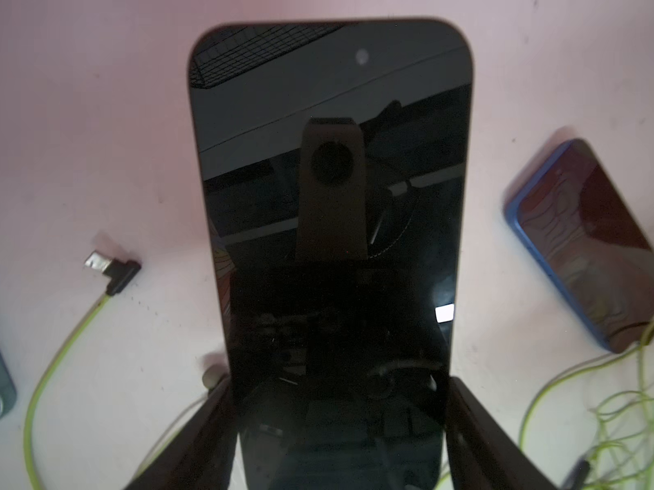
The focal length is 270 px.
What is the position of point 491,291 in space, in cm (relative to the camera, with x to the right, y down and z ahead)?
(11.3, 3.0, 18.6)

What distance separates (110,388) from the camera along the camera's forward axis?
0.156 meters

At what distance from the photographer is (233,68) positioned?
0.218 ft

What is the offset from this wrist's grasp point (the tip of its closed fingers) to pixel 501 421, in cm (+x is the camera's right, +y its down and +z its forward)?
(12.4, 7.1, 10.0)

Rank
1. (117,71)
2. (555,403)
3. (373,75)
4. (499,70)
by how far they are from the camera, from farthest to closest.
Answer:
(555,403)
(499,70)
(117,71)
(373,75)

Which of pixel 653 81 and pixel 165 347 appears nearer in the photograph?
pixel 165 347

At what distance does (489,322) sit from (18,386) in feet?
0.913

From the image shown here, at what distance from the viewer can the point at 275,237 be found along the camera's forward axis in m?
0.079

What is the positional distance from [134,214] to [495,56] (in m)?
0.232

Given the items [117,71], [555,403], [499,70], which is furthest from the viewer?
[555,403]

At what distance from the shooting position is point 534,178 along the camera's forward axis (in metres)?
0.177

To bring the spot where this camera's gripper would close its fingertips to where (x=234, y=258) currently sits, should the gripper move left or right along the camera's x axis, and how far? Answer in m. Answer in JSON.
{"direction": "left", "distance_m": 0.030}

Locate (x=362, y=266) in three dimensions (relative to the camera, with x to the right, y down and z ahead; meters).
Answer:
(0.010, 0.006, 0.080)

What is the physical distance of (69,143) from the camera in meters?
0.142

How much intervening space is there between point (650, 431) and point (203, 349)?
35.5cm

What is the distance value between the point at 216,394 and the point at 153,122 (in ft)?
0.437

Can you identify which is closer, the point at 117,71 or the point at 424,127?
the point at 424,127

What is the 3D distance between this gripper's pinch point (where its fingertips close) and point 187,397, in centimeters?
11.2

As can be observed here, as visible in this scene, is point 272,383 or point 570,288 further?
point 570,288

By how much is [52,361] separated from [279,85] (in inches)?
7.24

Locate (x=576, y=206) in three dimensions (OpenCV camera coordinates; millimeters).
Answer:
(170, -25, 180)

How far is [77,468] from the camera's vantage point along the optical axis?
6.21 inches

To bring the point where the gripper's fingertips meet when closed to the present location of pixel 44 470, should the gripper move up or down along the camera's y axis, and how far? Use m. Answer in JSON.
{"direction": "down", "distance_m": 0.066}

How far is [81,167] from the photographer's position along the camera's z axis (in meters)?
0.144

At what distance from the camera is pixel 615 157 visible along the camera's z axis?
0.190 meters

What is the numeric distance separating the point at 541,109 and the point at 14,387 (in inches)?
13.58

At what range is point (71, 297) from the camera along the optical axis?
149 mm
